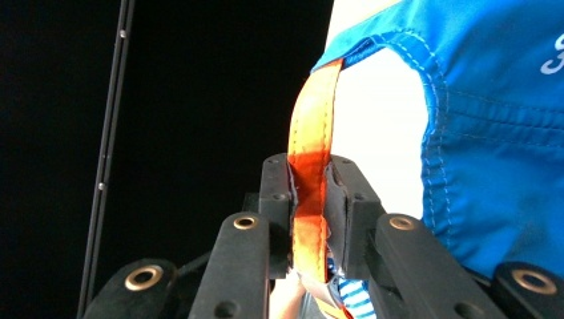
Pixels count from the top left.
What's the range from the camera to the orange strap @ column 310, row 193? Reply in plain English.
Measured from the camera, the orange strap @ column 310, row 193 is 115 millimeters away.
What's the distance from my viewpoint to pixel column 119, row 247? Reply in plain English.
The range from the camera to pixel column 119, row 247 is 1128 millimeters.
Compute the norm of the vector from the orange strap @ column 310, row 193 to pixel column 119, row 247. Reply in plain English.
The actual distance between the orange strap @ column 310, row 193 and pixel column 119, row 247 is close to 1249 millimeters.
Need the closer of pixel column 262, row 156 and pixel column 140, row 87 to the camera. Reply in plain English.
In this photo, of pixel column 262, row 156 and pixel column 140, row 87, the one closer to the camera is pixel column 140, row 87.
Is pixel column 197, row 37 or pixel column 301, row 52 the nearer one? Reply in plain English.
Of pixel column 197, row 37 and pixel column 301, row 52, the camera is closer to pixel column 197, row 37.
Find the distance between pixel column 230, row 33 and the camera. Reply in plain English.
The camera is separated from pixel column 230, row 33 by 1180 millimeters.
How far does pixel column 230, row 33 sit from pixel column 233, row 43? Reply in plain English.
The estimated distance from pixel column 230, row 33 to pixel column 233, row 43 is 37 millimeters.
